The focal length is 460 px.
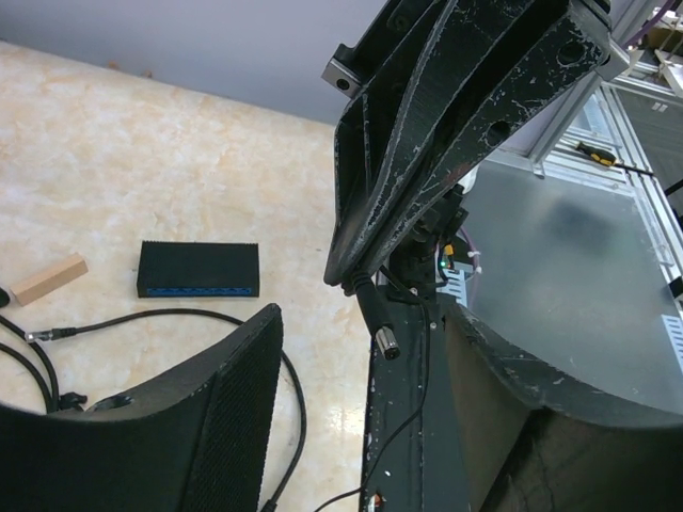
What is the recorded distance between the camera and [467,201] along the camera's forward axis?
0.779 m

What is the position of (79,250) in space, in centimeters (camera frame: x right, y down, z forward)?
(-32.0, -0.7, 57.8)

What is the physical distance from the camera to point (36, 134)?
672 mm

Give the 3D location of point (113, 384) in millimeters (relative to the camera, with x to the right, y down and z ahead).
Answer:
(-238, 135, 491)

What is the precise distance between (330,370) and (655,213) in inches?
29.24

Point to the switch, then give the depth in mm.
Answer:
(200, 270), 566 mm

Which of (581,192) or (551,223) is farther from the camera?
(581,192)

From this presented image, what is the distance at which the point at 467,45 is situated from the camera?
0.471 feet

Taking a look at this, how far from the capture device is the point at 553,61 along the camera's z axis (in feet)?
0.467

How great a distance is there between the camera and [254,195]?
691 millimetres

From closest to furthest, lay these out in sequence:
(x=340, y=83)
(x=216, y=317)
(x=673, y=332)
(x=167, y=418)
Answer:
(x=167, y=418)
(x=340, y=83)
(x=216, y=317)
(x=673, y=332)

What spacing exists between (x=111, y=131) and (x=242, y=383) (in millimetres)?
722

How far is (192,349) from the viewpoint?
1.746ft

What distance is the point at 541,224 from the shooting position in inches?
30.86

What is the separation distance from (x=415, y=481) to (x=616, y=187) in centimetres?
73.0

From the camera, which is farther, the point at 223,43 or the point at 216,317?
the point at 223,43

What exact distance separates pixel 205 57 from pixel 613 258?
2.619 ft

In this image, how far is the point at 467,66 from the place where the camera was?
14.7 centimetres
